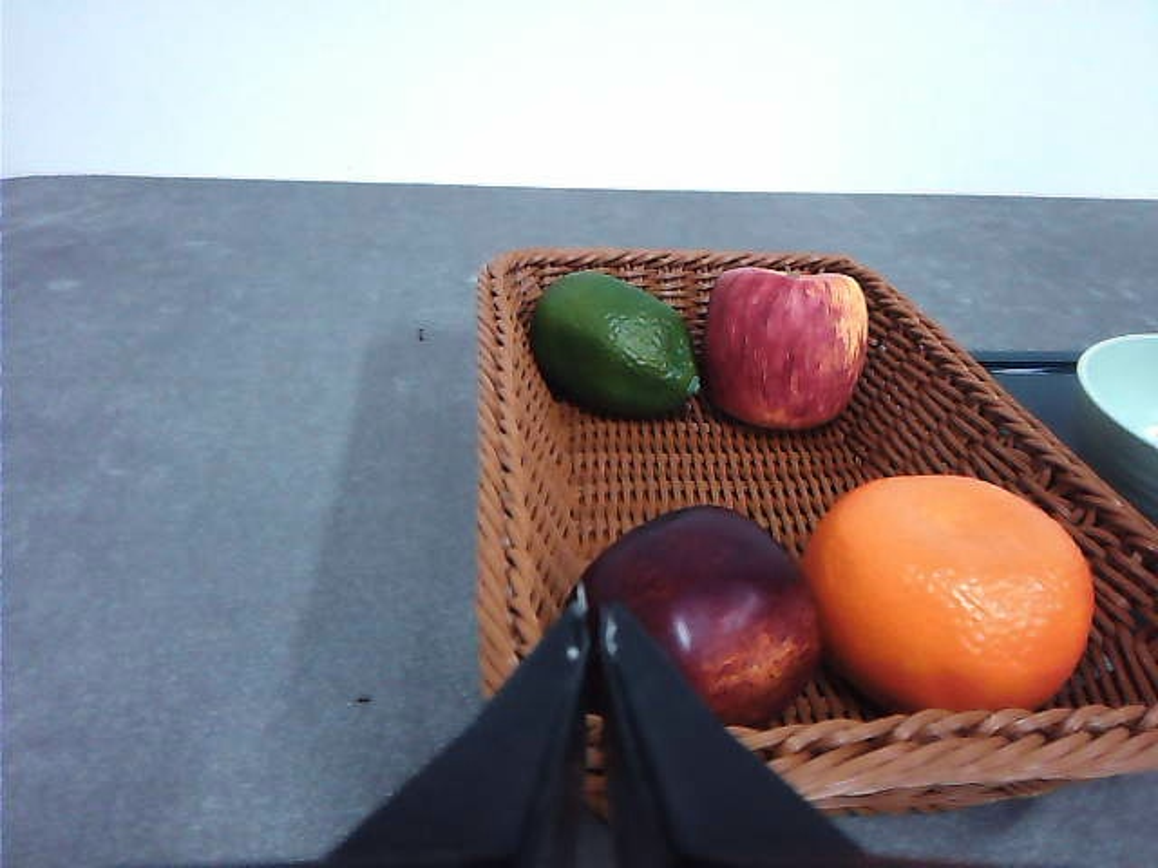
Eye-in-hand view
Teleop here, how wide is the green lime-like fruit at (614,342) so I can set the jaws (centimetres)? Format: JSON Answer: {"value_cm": 7.9}
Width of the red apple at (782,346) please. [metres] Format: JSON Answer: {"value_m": 0.066}
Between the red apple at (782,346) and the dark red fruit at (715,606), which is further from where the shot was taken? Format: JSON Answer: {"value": "red apple"}
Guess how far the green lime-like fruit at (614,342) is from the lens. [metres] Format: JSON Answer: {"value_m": 0.348}
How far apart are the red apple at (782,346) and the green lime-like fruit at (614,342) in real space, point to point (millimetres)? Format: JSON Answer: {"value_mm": 70}
